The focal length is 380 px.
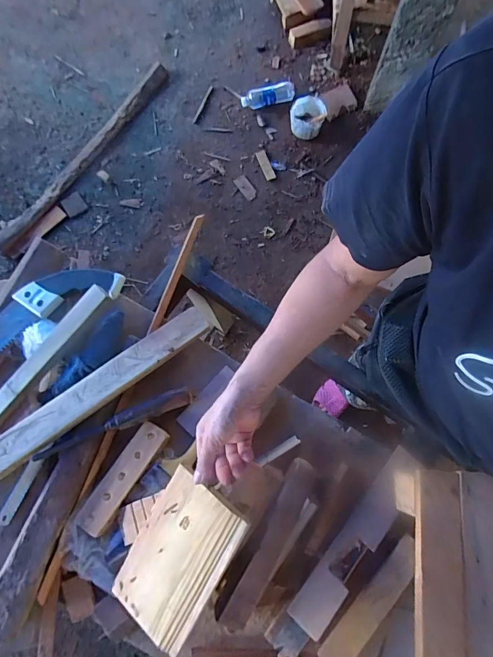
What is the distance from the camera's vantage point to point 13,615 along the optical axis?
53.5 centimetres

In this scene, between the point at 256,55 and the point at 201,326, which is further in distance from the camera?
the point at 256,55

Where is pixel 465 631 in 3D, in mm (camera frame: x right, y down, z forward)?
(253, 344, 416)

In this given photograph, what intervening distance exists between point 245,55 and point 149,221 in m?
0.829

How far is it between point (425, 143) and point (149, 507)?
56.1cm

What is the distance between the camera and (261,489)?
0.529 meters

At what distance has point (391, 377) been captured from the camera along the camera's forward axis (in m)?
0.441

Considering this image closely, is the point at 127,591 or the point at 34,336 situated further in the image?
the point at 34,336

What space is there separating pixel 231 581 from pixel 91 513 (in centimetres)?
22.0

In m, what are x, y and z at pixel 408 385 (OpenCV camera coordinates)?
(0.198, 0.068, 0.434)

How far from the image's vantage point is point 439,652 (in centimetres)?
39.8

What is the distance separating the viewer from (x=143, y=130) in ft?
4.924

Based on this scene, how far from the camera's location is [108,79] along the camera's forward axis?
1.572 metres

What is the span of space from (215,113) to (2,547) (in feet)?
4.984

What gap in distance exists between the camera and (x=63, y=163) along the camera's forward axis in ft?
4.937

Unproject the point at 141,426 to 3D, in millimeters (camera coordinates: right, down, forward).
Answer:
(-153, 147, 606)

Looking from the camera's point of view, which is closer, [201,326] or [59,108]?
[201,326]

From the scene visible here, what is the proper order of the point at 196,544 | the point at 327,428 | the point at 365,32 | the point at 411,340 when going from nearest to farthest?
the point at 411,340
the point at 196,544
the point at 327,428
the point at 365,32

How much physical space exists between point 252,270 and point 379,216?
1124mm

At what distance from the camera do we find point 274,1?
1.547 metres

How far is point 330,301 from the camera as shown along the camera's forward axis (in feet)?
1.415

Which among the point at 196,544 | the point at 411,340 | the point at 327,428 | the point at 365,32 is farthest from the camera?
the point at 365,32

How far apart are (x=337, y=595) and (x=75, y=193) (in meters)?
1.513
